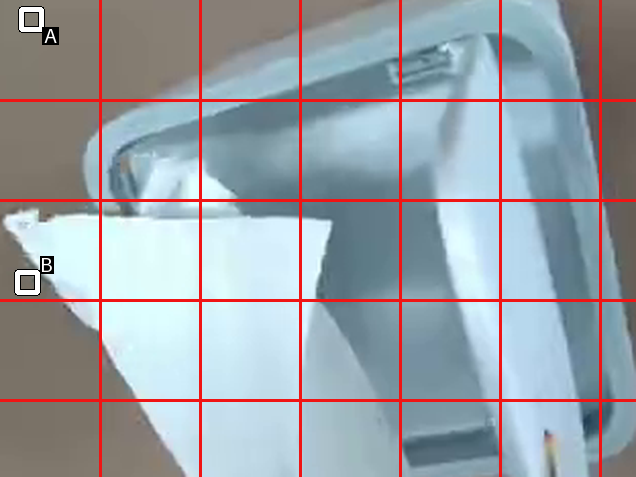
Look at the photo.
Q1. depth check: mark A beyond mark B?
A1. nope

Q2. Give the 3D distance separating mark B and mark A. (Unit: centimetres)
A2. About 13.8 centimeters, straight-line.

